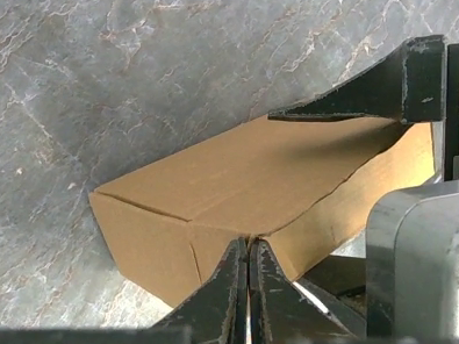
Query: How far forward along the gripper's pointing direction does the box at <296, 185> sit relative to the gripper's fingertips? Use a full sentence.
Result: The axial distance from the jaws to the box at <296, 185> is 4.3 cm.
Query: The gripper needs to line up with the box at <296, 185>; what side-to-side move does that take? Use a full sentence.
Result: The horizontal offset in the image from the tool tip to the box at <296, 185> is 2.0 cm right.
